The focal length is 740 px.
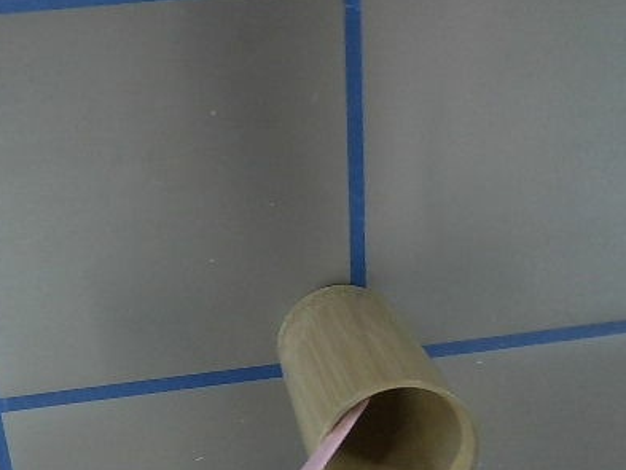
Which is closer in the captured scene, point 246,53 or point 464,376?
point 246,53

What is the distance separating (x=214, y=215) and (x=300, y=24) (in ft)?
0.399

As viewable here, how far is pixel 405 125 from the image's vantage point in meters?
0.445

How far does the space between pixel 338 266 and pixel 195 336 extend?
0.101 metres

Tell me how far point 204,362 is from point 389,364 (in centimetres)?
15.1

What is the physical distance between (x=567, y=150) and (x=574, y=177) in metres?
0.019

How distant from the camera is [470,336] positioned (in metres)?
0.500

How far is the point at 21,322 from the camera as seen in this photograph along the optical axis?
44.1 cm

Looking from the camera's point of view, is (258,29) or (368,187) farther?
(368,187)

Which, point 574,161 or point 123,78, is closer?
point 123,78

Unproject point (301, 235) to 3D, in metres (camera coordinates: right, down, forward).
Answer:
(-0.007, 0.000, 0.456)

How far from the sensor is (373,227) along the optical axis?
463 mm

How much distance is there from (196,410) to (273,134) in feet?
0.620

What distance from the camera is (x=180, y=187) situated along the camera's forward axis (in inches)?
17.03

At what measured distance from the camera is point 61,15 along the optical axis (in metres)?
0.390

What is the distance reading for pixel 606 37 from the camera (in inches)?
17.75

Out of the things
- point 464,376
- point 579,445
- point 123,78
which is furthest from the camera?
point 579,445

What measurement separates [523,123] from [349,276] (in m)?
0.141

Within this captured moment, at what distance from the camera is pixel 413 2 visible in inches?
16.69

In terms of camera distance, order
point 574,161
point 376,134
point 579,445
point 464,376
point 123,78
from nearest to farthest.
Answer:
point 123,78 < point 376,134 < point 574,161 < point 464,376 < point 579,445

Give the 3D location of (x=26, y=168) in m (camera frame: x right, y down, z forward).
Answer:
(-0.165, -0.039, 0.412)

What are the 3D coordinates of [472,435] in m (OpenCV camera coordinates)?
(0.078, 0.099, 0.369)

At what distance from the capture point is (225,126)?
42.6 cm
